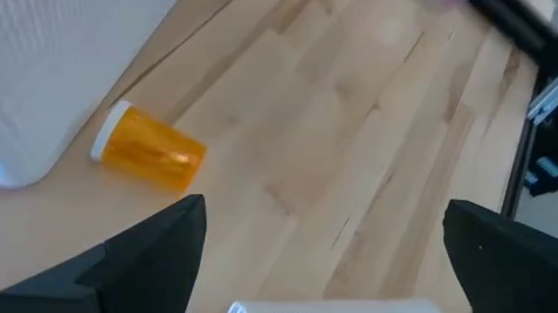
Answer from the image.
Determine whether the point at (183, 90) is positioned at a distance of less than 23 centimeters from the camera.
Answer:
nope
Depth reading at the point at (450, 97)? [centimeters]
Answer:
47.1 centimeters
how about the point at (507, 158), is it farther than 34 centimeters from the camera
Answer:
yep
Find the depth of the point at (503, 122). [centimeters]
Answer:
49.4 centimeters
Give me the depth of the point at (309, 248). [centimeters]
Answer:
32.6 centimeters
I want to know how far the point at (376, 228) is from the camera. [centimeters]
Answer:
36.0 centimeters
